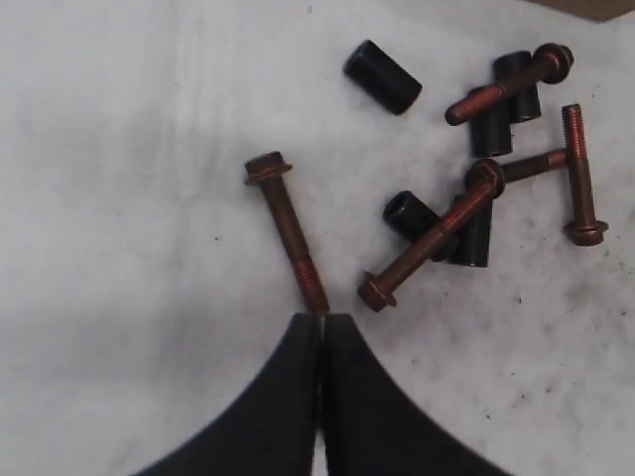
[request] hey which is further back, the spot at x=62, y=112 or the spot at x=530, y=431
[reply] the spot at x=530, y=431
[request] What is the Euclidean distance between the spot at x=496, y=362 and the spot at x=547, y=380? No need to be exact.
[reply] 0.03 m
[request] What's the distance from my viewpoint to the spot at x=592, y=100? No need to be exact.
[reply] 0.28 m
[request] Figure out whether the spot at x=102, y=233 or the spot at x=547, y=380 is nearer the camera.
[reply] the spot at x=102, y=233
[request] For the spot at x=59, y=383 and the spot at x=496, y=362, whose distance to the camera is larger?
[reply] the spot at x=496, y=362
